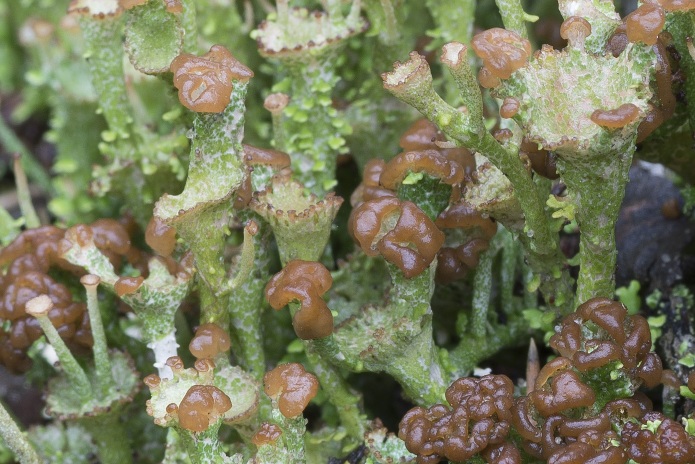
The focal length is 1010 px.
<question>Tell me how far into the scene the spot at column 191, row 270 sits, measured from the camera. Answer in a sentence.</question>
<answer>The spot at column 191, row 270 has a depth from the camera of 53 millimeters.</answer>
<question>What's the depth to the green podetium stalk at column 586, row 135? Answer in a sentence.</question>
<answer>The depth of the green podetium stalk at column 586, row 135 is 45 millimeters.</answer>
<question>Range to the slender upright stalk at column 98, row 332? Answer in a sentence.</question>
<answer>In this image, the depth of the slender upright stalk at column 98, row 332 is roughly 55 millimeters.</answer>
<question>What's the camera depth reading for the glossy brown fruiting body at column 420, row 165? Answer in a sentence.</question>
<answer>From where the picture was taken, the glossy brown fruiting body at column 420, row 165 is about 50 millimeters away.</answer>
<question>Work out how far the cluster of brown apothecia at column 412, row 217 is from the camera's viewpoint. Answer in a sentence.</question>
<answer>The estimated depth of the cluster of brown apothecia at column 412, row 217 from the camera is 48 millimeters.</answer>
